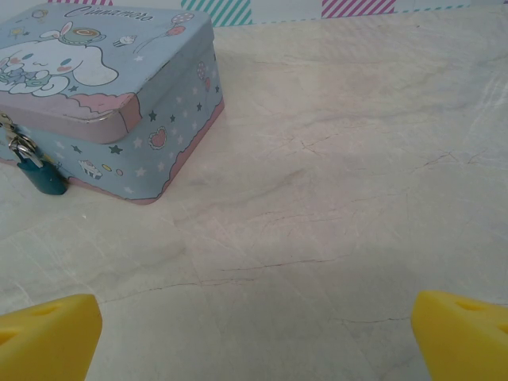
The left-right offset of the pale blue cartoon tin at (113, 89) with respect to the end effector is 7.7cm left.
The left-right offset of the tin lid with respect to the end effector is 10.2cm left.
The forward distance from the fingertips along the tool axis to the pale blue cartoon tin is 10.9cm.
The remaining forward travel before the fingers are even with the tin lid is 13.2cm.
In the camera picture, the vertical way to aim at the pale blue cartoon tin is up.
